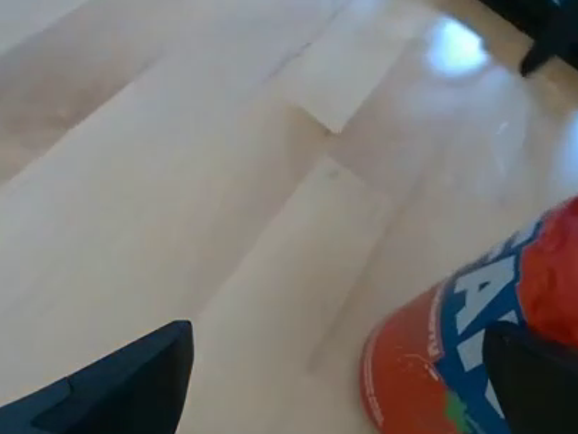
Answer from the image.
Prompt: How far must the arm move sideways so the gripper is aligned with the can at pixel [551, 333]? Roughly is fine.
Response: 4 cm right

